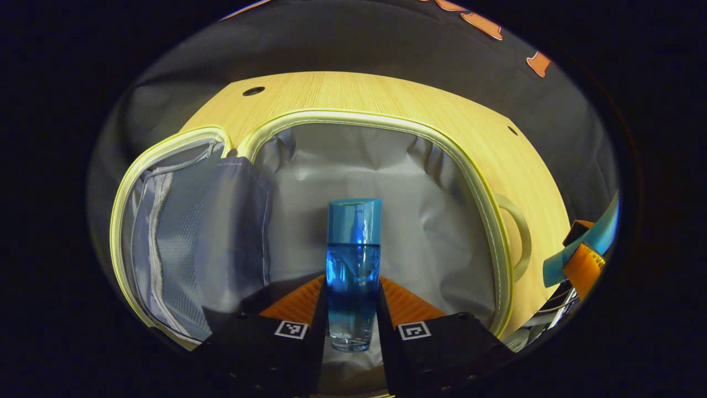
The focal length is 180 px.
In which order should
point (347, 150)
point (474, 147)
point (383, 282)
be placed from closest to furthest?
point (383, 282) < point (347, 150) < point (474, 147)

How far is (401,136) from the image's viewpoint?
182mm

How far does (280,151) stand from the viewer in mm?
171

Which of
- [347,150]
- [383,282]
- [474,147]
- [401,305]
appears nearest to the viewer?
[401,305]

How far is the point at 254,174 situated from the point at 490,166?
42.1 cm

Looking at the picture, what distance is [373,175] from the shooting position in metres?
0.208

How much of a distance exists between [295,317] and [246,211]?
0.313 ft

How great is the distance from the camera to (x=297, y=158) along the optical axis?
0.189 meters

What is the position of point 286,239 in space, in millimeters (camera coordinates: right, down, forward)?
(-64, 40, 161)

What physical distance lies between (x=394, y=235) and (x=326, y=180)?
101 mm

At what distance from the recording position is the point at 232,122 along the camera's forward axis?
0.788ft

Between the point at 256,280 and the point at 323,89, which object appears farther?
the point at 323,89

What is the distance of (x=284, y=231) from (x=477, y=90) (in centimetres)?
76.2

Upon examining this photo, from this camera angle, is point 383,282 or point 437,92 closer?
point 383,282

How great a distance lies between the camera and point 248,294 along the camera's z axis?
9.5 centimetres

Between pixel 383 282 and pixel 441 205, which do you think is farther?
pixel 441 205

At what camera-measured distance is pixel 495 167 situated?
29.5 cm

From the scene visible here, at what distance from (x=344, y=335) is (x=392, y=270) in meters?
0.087

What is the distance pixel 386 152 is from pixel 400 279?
0.525 feet

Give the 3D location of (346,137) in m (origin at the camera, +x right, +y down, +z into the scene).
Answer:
(-0.007, -0.080, 0.180)

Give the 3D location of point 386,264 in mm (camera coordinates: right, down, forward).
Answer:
(34, 70, 165)

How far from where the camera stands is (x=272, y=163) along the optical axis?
0.567 ft

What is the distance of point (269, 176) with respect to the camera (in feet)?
0.575
